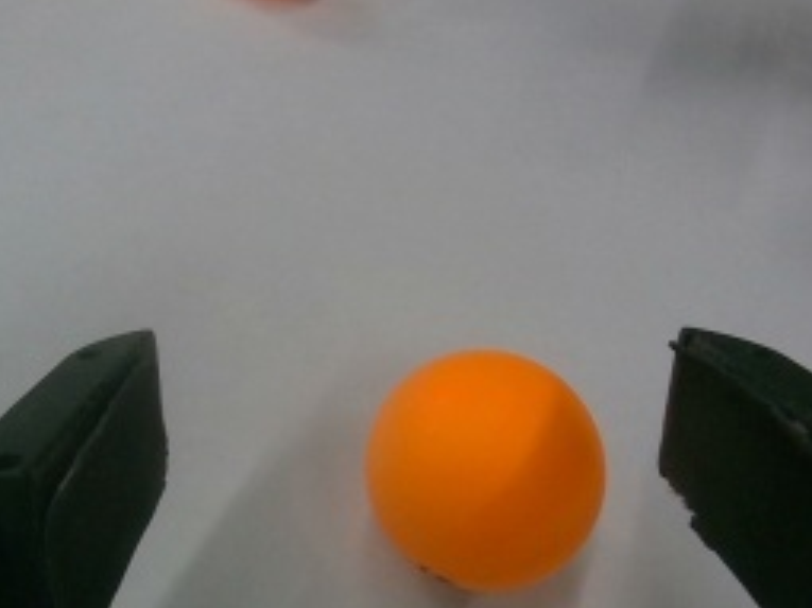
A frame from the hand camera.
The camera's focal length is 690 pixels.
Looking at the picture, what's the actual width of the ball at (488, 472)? Around 0.039 m, I'd say.
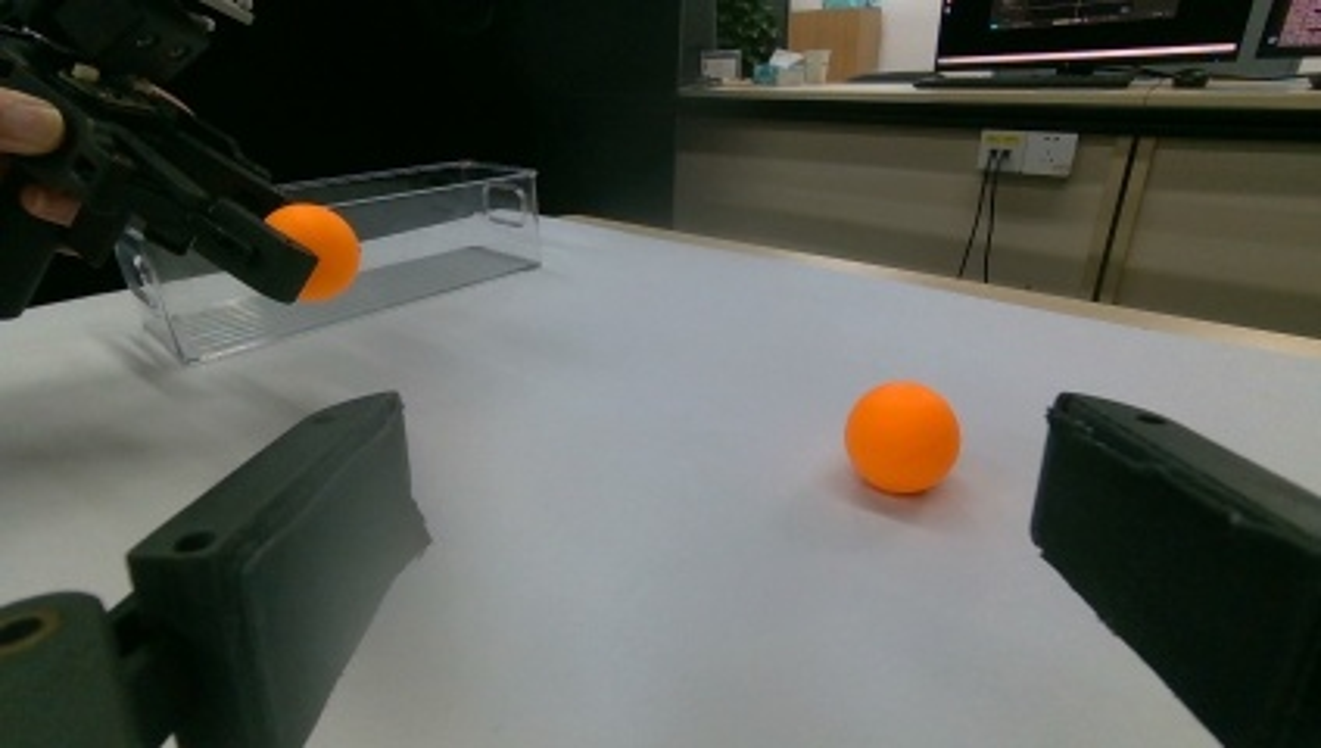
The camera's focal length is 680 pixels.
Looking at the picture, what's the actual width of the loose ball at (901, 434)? Around 0.038 m, I'd say.
